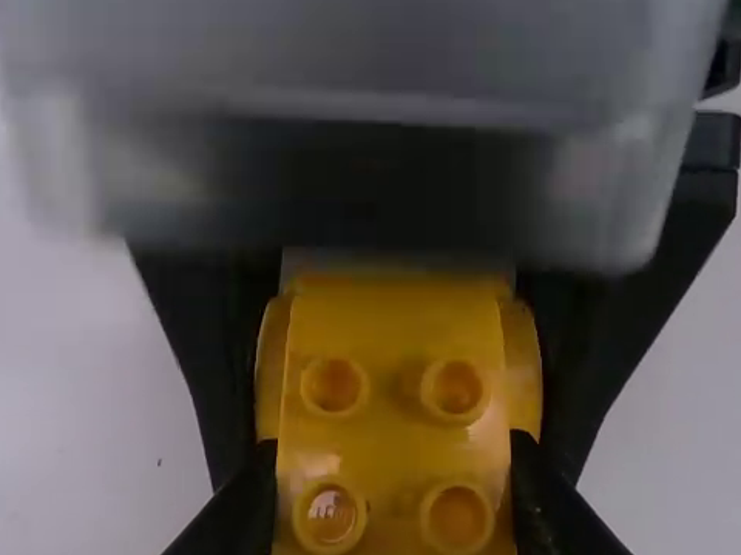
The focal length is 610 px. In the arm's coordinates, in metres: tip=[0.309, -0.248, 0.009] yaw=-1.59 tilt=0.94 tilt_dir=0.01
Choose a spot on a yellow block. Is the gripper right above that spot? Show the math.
Yellow block: pixel (399, 376)
Spot straight below the gripper: (393, 470)
Offset right in the picture: about 0.002 m
Offset up in the picture: about 0.011 m
Picture right, in the arm's axes = (cos(yaw), sin(yaw)) = (cos(-1.59), sin(-1.59)) = (-0.019, -1.000)
Picture up, in the arm's axes = (-sin(yaw), cos(yaw)) = (1.000, -0.019)
Move = offset right * picture right + offset up * picture up = 0.002 * (-0.019, -1.000) + 0.011 * (1.000, -0.019) = (0.011, -0.002) m
New position = tip + move = (0.309, -0.248) + (0.011, -0.002) = (0.320, -0.250) m
Length of the move = sqrt(0.011^2 + (-0.002)^2) = 0.011 m
Lined up (within 0.02 m)? 0.011 < 0.02, so yes
